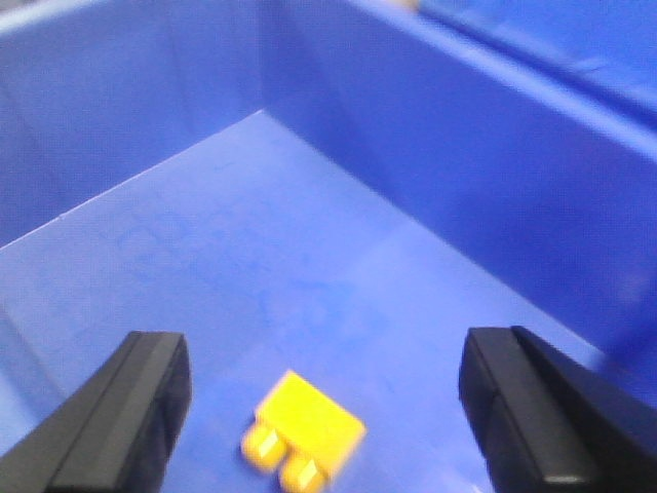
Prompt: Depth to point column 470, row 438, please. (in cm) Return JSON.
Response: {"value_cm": 34.1}

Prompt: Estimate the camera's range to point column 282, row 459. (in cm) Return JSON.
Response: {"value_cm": 31.1}

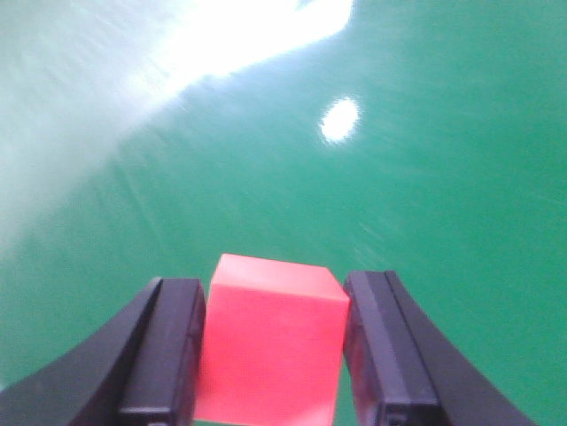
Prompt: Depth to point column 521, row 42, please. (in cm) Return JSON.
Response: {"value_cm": 37.7}

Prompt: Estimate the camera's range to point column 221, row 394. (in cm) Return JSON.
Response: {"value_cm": 10.8}

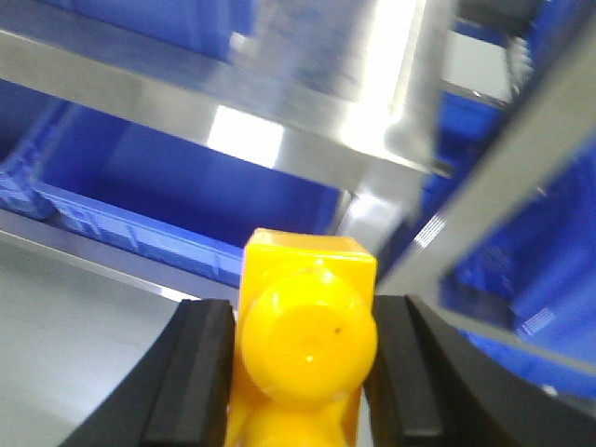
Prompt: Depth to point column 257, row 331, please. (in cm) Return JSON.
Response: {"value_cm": 8.7}

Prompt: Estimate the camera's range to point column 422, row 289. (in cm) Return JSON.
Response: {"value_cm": 52.6}

